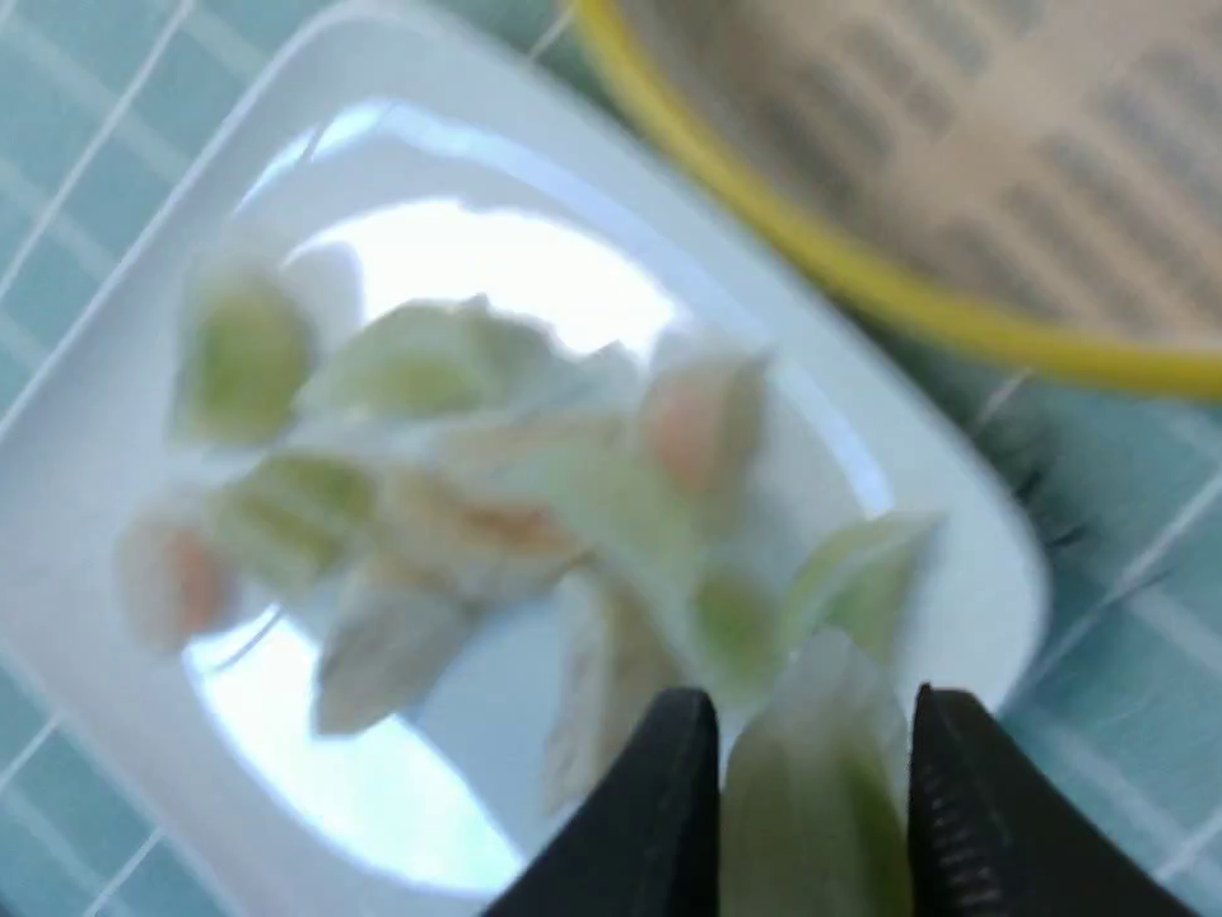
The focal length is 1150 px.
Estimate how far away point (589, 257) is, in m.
0.283
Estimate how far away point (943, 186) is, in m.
0.248
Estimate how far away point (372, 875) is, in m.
0.310
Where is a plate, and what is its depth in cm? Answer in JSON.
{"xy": [409, 167], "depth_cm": 29.5}
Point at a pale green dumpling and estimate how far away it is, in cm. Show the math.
Position in the image: (245, 361)
Edge pixels: (233, 445), (256, 273)
Size in pixels = sqrt((256 - 233)^2 + (445 - 273)^2) = 174 px
True size: about 4.6 cm
Distance = focal length * true size / size in pixels = 1150 * 4.6 / 174 = 30.4 cm
